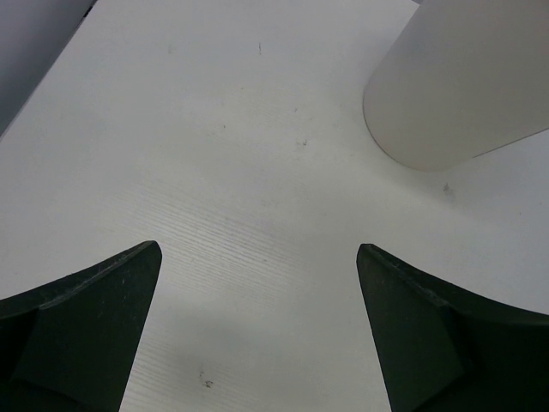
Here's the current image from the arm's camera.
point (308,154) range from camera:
38.6 centimeters.
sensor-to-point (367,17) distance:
44.7 centimeters.
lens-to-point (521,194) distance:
43.3 centimeters.
